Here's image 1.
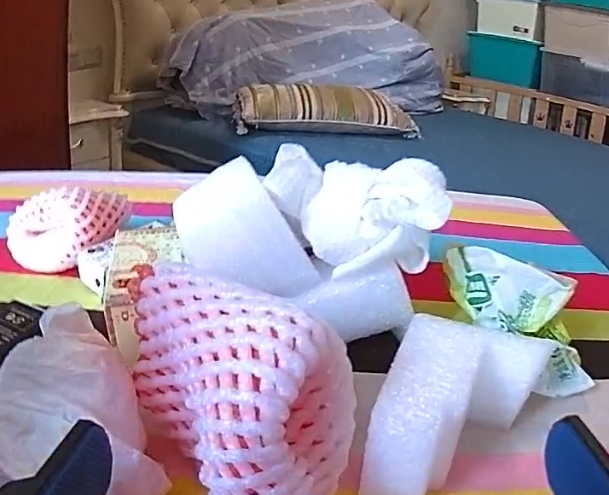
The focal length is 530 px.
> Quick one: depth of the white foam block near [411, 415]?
0.196 m
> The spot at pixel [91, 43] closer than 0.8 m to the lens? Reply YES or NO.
NO
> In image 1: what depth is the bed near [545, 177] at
1.327 m
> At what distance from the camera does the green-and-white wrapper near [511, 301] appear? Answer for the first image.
0.271 m
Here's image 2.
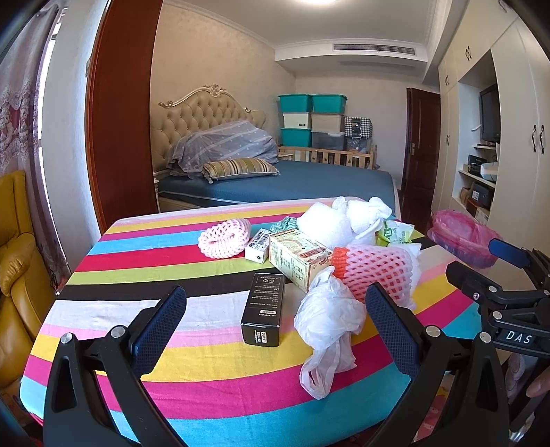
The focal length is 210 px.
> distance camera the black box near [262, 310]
0.210 m
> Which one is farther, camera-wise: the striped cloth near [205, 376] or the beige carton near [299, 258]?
the beige carton
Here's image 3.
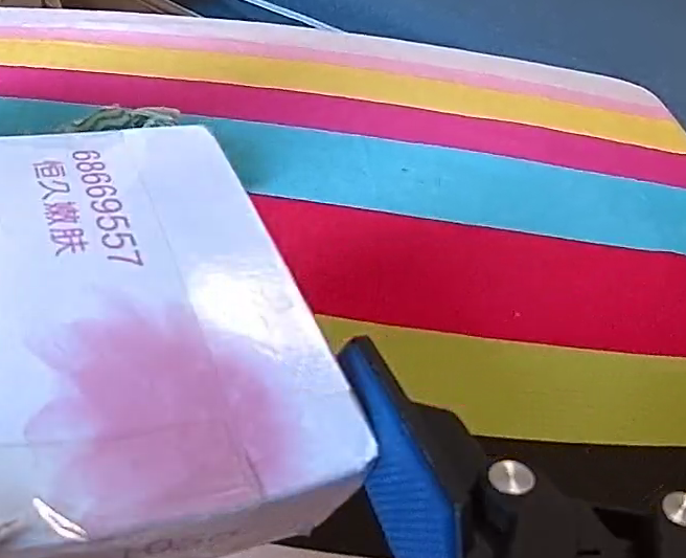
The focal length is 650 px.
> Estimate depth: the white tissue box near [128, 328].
0.100 m
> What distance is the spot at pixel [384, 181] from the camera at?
0.306 m
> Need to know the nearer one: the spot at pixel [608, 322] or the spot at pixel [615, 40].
the spot at pixel [608, 322]
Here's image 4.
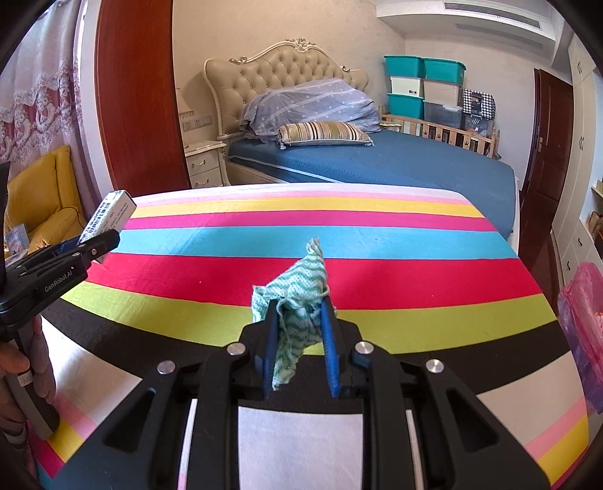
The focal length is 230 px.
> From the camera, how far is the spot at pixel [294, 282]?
0.122 m
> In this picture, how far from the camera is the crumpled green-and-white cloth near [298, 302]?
0.115 m
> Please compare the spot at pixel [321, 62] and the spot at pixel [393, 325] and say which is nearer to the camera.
the spot at pixel [393, 325]
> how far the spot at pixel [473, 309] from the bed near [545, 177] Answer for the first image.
1.208 m
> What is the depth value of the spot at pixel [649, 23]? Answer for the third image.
1.129 m
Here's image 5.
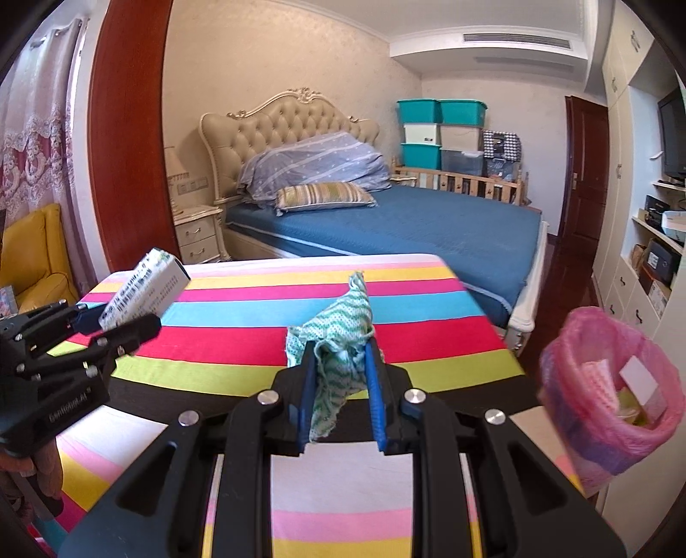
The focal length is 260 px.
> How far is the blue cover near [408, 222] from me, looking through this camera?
1.185 m
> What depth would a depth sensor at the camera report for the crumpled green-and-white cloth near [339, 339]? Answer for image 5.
0.116 m
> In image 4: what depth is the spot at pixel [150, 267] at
0.245 m
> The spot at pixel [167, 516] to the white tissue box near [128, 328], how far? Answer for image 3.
0.033 m
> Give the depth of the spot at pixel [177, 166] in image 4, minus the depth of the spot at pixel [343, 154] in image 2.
-2.635 m
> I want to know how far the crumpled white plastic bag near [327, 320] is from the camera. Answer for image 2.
0.182 m
